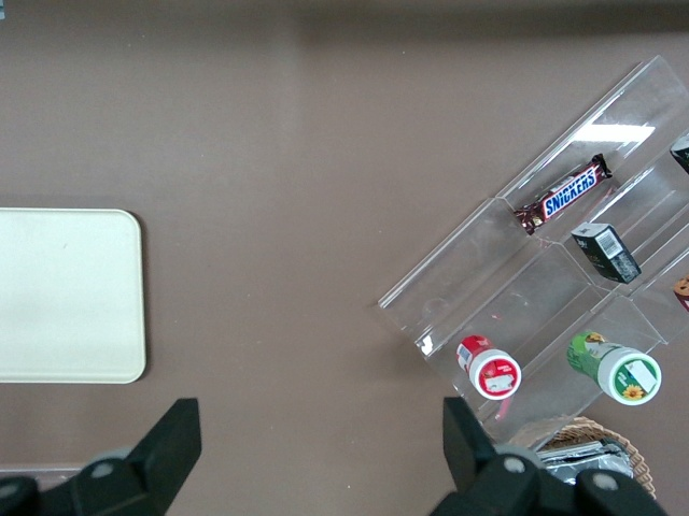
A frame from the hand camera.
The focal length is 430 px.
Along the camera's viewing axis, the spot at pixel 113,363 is 24.7 in out.
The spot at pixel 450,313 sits 24.2 in from the camera.
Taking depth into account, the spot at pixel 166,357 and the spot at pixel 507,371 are 18.6 in apart.
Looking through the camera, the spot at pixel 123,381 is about 24.7 in away.
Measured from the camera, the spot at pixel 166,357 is 24.8 in away.
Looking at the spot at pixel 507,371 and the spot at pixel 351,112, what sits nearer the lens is the spot at pixel 507,371.
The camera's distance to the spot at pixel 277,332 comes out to 24.6 in.
